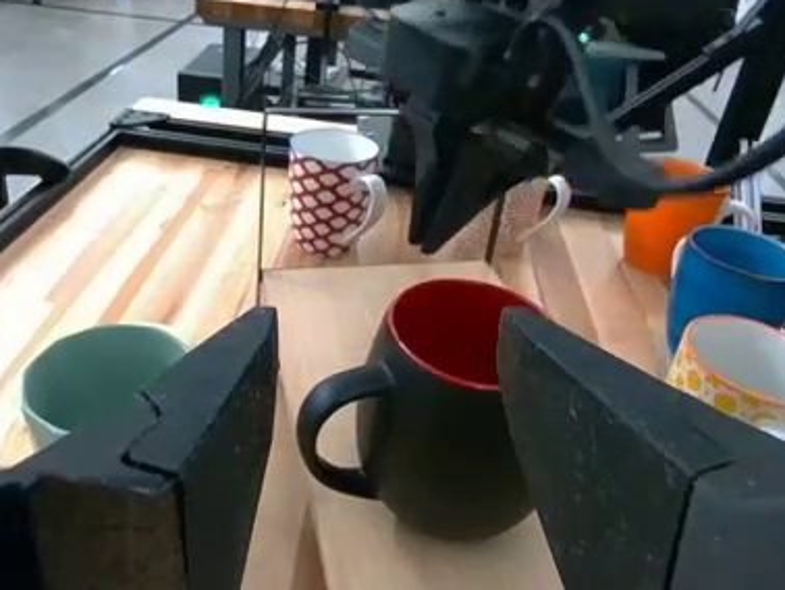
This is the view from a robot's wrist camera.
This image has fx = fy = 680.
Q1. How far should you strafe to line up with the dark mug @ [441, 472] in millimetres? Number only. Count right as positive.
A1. 35

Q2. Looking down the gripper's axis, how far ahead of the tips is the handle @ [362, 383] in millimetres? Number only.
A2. 160

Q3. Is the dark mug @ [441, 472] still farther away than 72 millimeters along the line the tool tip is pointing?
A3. Yes

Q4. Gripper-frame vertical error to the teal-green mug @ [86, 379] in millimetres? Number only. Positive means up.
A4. -159

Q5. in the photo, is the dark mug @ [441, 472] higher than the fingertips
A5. No

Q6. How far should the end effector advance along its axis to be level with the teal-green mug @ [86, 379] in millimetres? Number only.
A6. 232

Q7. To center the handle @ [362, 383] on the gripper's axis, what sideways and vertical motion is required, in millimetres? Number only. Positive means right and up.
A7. [1, -114]

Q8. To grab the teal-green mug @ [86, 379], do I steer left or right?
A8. left

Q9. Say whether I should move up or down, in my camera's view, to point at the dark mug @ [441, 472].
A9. down

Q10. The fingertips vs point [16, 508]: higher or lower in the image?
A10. Higher

